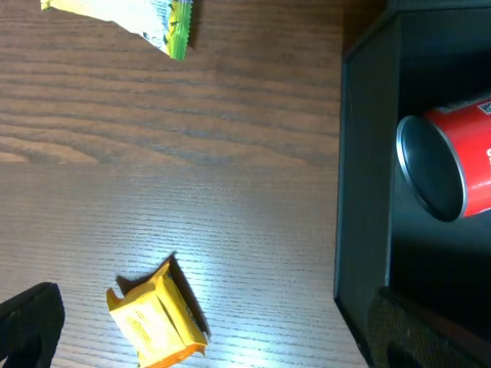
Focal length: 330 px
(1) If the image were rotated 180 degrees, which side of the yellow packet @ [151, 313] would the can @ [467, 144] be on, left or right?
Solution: left
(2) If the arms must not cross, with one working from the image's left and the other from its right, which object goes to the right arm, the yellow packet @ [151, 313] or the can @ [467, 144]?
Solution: the can
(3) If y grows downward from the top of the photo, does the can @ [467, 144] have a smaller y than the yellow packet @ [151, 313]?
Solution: yes
